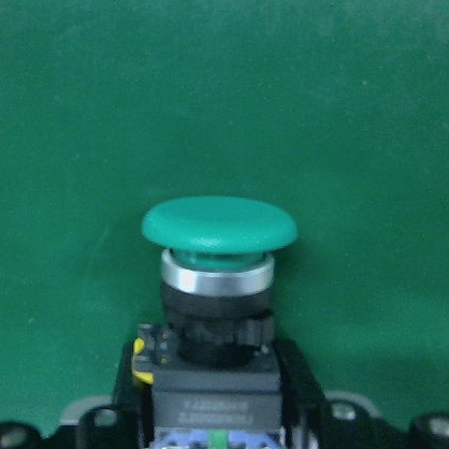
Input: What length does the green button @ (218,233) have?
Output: 3.9 cm
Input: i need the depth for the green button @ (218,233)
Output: 12.0 cm
